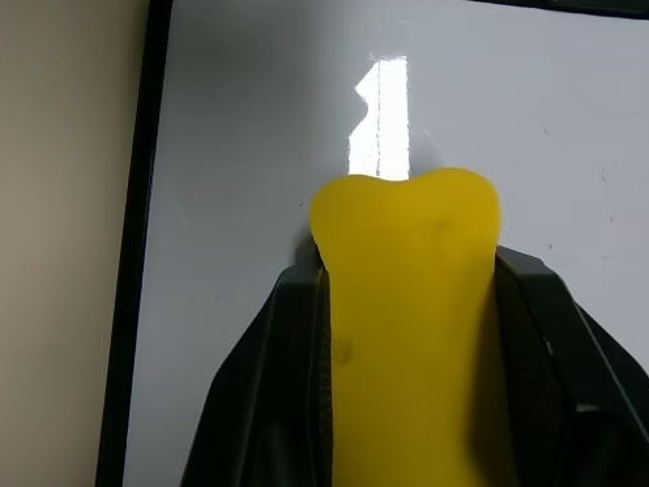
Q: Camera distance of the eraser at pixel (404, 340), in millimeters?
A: The camera is 85 mm from the eraser at pixel (404, 340).
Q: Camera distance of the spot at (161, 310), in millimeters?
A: The camera is 98 mm from the spot at (161, 310).
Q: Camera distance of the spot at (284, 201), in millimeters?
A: The camera is 105 mm from the spot at (284, 201).
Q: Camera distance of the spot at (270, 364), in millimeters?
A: The camera is 68 mm from the spot at (270, 364).
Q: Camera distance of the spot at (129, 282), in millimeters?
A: The camera is 97 mm from the spot at (129, 282).
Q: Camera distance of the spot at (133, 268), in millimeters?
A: The camera is 98 mm from the spot at (133, 268).
